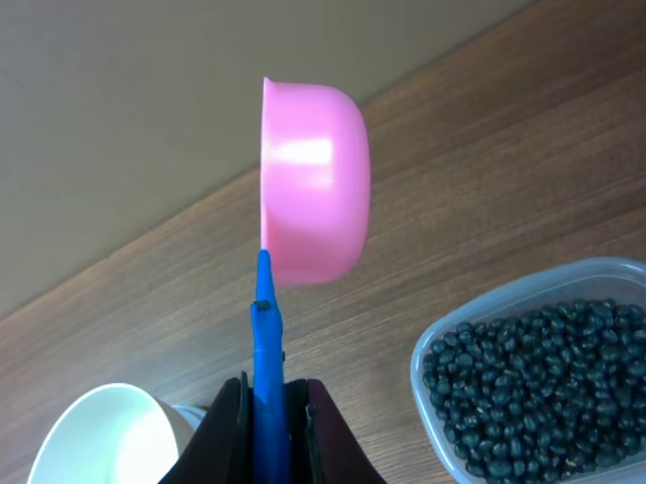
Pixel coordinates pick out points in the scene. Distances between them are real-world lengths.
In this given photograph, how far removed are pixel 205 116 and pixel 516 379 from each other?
0.382 m

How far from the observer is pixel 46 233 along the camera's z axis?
20.89 inches

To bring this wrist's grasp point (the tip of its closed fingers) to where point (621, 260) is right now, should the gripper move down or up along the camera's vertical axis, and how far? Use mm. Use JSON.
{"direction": "up", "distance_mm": 24}

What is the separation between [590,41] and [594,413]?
0.339 metres

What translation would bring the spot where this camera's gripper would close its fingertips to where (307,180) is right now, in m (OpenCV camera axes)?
(0.005, -0.053, 0.037)

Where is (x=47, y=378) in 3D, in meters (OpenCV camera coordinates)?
(-0.362, 0.180, 0.536)

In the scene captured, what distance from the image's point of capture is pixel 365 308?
40.5 cm

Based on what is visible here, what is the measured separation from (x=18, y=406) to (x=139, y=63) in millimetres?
473

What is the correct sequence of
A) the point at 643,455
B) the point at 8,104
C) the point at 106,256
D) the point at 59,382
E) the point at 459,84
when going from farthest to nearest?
1. the point at 106,256
2. the point at 59,382
3. the point at 459,84
4. the point at 8,104
5. the point at 643,455

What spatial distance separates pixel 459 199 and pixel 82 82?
374 millimetres

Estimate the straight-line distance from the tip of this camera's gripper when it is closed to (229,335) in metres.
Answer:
0.374

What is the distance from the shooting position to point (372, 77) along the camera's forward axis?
1.620 ft

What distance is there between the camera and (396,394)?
0.363 m

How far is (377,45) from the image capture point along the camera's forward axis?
1.520 ft

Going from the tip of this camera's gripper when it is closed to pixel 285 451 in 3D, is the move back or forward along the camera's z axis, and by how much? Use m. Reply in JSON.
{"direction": "back", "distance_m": 0.021}

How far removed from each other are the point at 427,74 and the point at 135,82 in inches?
12.25

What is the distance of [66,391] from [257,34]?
1.561 feet

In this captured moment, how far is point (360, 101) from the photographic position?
515 mm

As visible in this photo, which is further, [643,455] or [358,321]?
[358,321]

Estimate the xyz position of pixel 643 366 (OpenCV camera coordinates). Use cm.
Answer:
(19.2, 7.5, 28.3)

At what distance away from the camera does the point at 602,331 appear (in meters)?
0.301

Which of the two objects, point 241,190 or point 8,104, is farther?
point 241,190

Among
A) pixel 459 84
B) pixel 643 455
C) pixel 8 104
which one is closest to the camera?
pixel 643 455

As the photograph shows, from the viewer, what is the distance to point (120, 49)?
1.259ft

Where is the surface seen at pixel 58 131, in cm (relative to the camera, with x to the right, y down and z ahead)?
(-27.7, -11.7, 42.8)

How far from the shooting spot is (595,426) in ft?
0.898
